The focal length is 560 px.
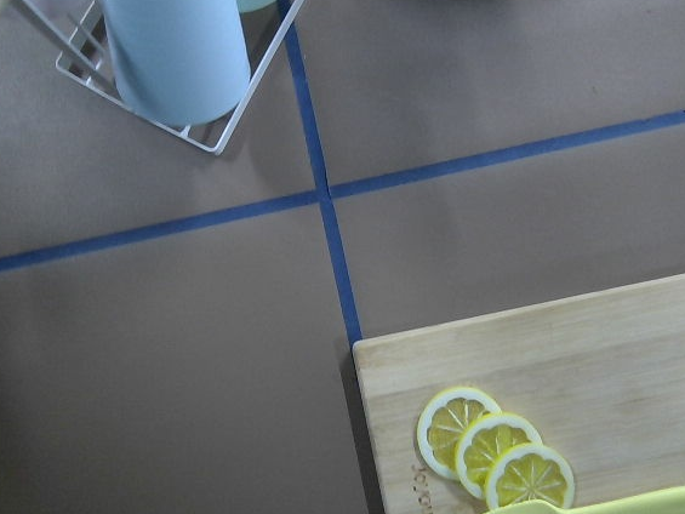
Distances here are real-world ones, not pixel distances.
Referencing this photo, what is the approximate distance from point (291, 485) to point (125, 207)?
228 millimetres

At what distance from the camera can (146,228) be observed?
403 mm

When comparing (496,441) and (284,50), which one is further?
(284,50)

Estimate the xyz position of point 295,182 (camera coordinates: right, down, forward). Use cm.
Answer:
(-3.4, -5.4, 40.6)

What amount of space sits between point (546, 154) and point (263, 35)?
0.223 metres

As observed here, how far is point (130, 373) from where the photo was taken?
1.295 feet

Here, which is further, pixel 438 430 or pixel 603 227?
pixel 603 227

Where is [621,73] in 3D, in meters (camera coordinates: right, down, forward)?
(0.203, -0.134, 0.411)

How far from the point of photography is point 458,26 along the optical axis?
1.357 feet

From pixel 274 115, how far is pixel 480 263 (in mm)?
183

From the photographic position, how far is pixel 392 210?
404mm

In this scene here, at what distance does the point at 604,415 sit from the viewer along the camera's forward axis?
14.89 inches

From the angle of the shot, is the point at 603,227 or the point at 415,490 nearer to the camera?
the point at 415,490

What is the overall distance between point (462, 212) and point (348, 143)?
0.314ft

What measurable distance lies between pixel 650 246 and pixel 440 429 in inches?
7.72

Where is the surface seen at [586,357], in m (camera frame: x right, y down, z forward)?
(0.163, 0.067, 0.381)

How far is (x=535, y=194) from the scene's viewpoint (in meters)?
0.404

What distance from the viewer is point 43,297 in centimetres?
39.9

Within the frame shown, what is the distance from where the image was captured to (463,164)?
0.406 metres

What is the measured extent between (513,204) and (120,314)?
0.951 feet

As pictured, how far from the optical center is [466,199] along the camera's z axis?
404 mm
